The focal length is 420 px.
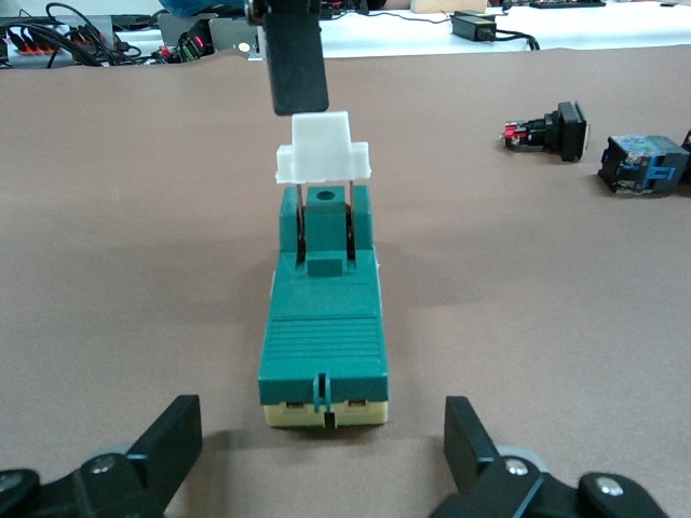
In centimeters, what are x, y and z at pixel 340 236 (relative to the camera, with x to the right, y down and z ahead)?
(-0.4, -1.2, 18.5)

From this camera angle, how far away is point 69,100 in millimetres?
498

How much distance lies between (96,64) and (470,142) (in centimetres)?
61.5

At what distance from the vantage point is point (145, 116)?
445mm

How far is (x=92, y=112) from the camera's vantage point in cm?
45.8

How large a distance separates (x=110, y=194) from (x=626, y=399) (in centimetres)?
33.2

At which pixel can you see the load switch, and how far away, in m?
(324, 324), 0.154 m

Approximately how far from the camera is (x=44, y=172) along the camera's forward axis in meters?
0.336

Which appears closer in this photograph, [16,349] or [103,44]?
[16,349]

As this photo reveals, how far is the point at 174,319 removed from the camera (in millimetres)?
199

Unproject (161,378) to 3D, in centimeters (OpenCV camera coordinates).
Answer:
(-7.8, 4.7, 17.2)

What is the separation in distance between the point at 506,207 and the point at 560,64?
0.457 metres

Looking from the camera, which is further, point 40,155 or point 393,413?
point 40,155

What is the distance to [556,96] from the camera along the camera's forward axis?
1.569 feet

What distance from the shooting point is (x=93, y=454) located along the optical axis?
0.478 feet

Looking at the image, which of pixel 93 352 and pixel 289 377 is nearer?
pixel 289 377

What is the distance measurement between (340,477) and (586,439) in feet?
0.290

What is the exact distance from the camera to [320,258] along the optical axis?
0.174m
